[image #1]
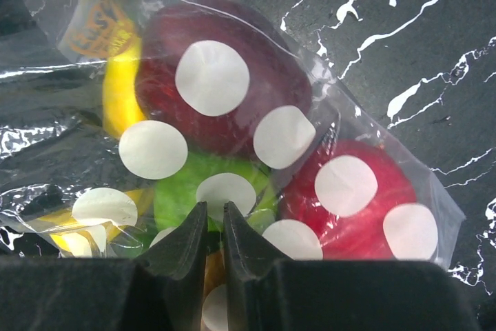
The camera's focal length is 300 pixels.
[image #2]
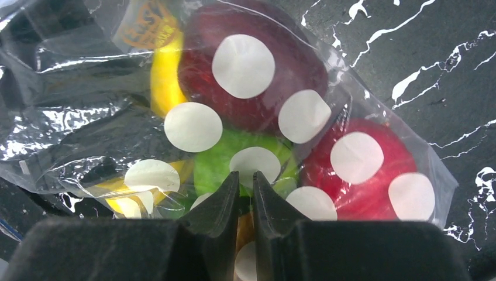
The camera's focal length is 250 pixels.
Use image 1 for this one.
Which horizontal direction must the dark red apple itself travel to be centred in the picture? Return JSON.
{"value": "left"}
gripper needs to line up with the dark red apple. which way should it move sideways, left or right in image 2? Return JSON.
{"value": "right"}
